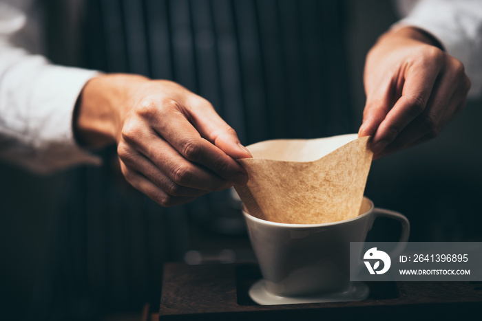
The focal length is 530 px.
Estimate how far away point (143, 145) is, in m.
0.50
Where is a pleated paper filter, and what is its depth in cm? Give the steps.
Location: (306, 179)
Endpoints: (235, 189), (369, 168)
Apparent size = √((369 − 235)² + (189 − 168)²) = 136 px
Physical size ≈ 12.0 cm
Depth = focal length × physical size / apparent size = 530 × 12.0 / 136 = 46.8 cm
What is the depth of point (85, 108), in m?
0.65
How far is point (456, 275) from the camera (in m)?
0.49
